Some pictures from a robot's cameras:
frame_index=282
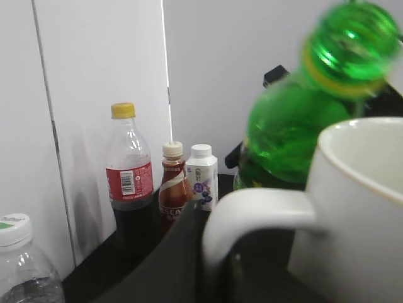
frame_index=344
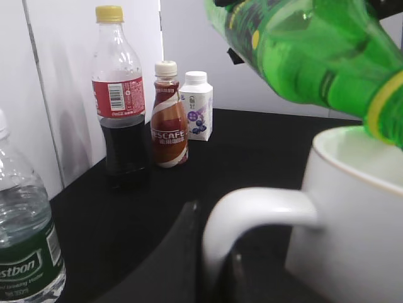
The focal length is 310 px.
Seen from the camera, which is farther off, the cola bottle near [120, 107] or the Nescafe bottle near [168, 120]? The Nescafe bottle
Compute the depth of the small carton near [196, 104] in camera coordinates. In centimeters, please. Roughly 51.4 cm
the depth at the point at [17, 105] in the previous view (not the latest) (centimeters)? Roughly 33.1 cm
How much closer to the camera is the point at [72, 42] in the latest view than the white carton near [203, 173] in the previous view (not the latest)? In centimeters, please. 14.8 cm
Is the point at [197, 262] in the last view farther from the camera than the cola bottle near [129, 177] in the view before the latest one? No
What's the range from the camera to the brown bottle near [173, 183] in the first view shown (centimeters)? Roughly 45.6 cm
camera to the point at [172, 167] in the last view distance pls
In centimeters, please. Roughly 44.6 cm
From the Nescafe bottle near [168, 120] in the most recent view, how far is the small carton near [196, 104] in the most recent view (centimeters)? Roughly 10.0 cm
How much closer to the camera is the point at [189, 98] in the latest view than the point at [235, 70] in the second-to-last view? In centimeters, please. 14.3 cm
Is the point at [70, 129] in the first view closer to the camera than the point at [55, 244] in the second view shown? No
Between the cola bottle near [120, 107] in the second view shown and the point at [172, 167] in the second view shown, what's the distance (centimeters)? Roughly 12.9 cm
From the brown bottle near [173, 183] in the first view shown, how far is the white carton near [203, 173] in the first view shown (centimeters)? Roughly 9.8 cm
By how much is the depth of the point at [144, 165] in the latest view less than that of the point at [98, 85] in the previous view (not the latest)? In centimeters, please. 6.0 cm
